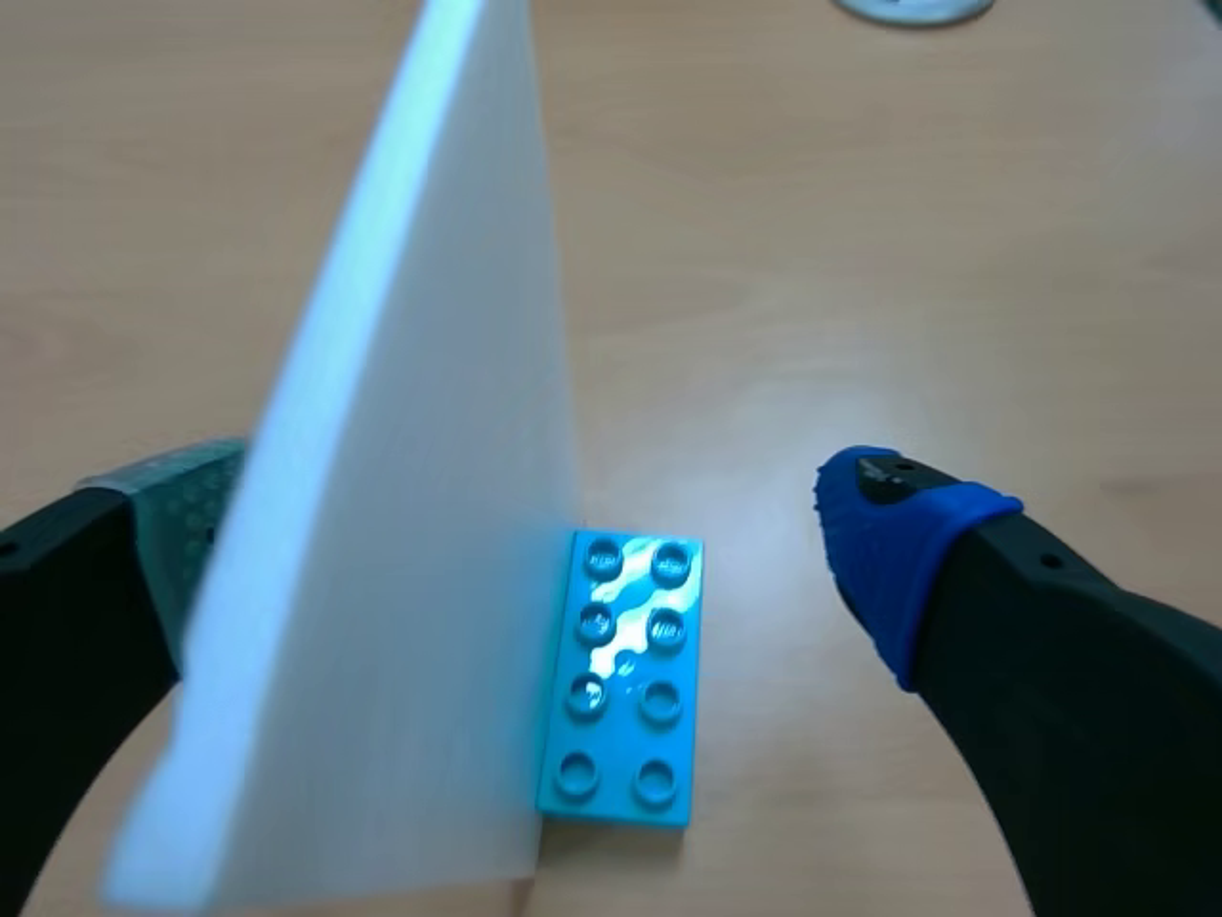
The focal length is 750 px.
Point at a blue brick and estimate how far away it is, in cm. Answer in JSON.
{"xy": [619, 679], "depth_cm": 17.4}
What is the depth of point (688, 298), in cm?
27.2
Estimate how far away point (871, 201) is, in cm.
29.8
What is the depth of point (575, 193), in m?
0.302
